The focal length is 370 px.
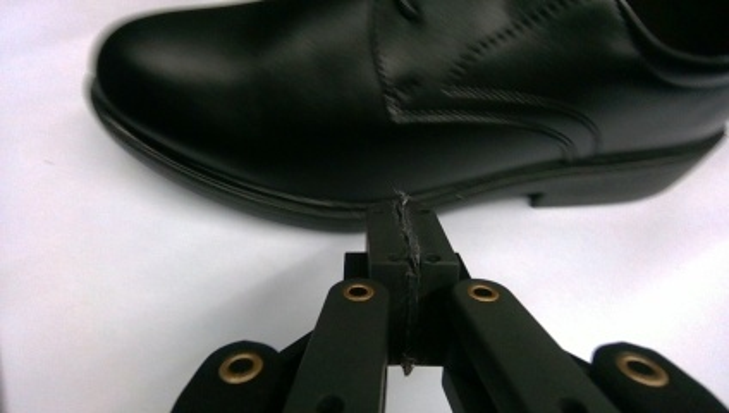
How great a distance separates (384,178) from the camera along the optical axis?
5.79 inches

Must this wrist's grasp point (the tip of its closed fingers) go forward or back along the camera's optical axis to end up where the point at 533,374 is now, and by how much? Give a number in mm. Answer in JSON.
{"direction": "back", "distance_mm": 61}

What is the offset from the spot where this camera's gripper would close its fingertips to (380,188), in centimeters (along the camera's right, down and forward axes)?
(-0.3, -1.5, 3.4)

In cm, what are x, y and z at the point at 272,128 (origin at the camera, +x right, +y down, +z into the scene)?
(-3.4, -2.9, 13.8)

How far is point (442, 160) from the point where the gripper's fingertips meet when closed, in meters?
0.042

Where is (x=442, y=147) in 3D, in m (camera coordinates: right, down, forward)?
(0.029, -0.022, 0.137)

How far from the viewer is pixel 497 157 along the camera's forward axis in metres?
0.144

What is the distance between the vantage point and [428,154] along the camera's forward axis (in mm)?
139

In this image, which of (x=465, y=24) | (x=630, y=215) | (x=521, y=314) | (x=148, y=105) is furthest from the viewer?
(x=630, y=215)

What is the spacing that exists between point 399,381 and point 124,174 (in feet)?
0.533

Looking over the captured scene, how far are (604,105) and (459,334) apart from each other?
0.357ft

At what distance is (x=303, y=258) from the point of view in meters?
0.169

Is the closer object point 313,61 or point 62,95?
point 313,61

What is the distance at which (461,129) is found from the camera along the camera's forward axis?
13.3 cm

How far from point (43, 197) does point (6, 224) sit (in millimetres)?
18

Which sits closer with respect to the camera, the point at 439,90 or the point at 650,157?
the point at 439,90

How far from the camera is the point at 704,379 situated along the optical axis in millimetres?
151

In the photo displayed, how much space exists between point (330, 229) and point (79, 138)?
143 millimetres

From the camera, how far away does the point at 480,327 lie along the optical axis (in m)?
0.062

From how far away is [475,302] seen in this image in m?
0.069

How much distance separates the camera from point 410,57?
0.405 feet

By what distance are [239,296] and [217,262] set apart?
2.0 centimetres

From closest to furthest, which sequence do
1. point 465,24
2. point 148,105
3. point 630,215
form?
point 465,24
point 148,105
point 630,215

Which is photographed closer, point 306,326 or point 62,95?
point 306,326

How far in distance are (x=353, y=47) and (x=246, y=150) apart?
2.19 inches

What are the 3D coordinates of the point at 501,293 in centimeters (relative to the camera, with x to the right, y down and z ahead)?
(2.6, 1.7, 7.1)

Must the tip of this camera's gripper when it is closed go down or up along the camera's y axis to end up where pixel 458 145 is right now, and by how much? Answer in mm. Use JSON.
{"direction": "up", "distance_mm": 30}
